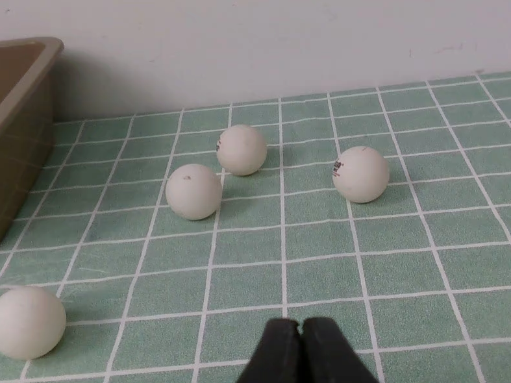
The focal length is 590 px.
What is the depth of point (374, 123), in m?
0.52
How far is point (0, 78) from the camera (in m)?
0.53
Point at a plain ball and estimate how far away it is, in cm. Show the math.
Position in the image: (195, 187)
Opposite edges: (165, 191), (222, 191)
Apparent size = 222 - 165 = 57 px
True size ~ 4.0 cm
Depth = focal length * true size / apparent size = 590 * 4.0 / 57 = 41.4 cm
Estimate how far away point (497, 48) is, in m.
0.56
